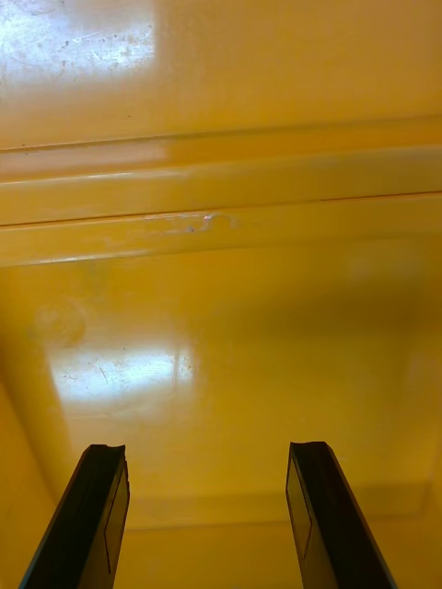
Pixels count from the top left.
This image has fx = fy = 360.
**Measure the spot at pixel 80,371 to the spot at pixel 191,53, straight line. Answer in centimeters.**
18.9 cm

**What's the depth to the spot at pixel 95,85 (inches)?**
6.4 in

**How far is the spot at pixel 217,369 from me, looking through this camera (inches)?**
9.1 in

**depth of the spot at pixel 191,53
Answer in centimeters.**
15.6 cm

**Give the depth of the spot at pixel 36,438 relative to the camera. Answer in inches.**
10.2 in

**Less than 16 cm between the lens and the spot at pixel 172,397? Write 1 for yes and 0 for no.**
0

